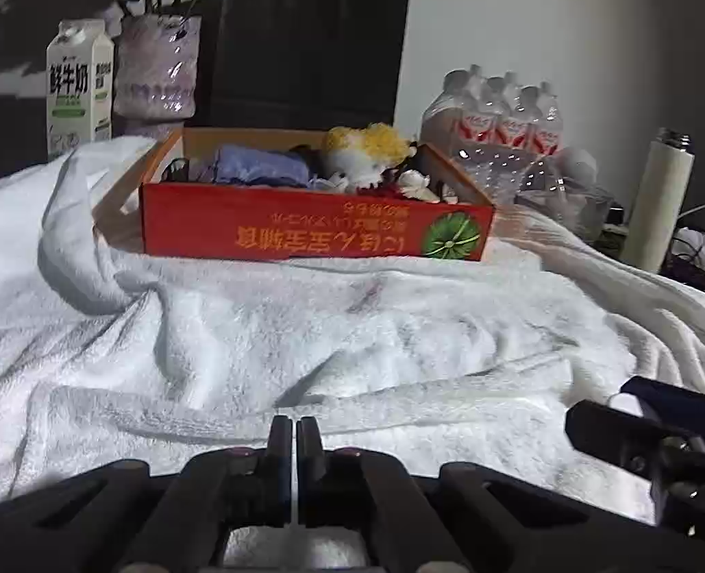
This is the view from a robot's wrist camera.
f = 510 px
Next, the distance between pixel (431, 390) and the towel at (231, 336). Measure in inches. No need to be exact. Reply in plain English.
They're about 5 inches apart.

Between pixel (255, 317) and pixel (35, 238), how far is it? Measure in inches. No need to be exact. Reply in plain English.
~10 inches

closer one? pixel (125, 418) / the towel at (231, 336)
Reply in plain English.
Pixel (125, 418), by the look of it.

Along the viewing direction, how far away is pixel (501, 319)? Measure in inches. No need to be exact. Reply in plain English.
Close to 17 inches.

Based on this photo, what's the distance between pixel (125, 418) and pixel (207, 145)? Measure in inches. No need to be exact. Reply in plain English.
It comes to 17 inches.

